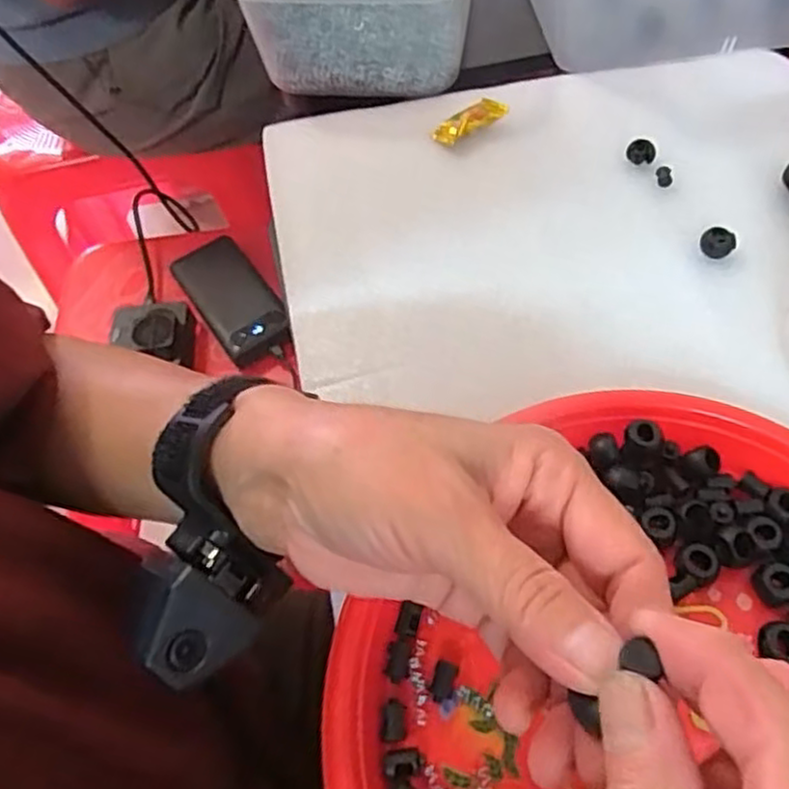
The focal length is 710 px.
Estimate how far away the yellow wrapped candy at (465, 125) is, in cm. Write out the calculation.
Opposite edges: (435, 143), (503, 103)
Real span ≈ 5.2 cm
Span in pixels = √((503 − 435)² + (143 − 103)²) = 79 px
Depth = focal length × real span ÷ span in pixels = 710 × 5.2 ÷ 79 = 46.7 cm
